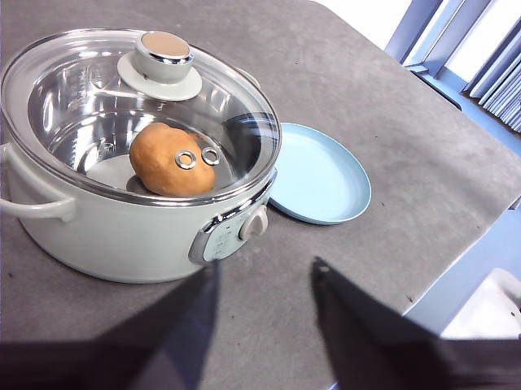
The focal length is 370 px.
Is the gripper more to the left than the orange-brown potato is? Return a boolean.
False
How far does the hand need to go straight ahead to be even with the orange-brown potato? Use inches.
Around 8.5 in
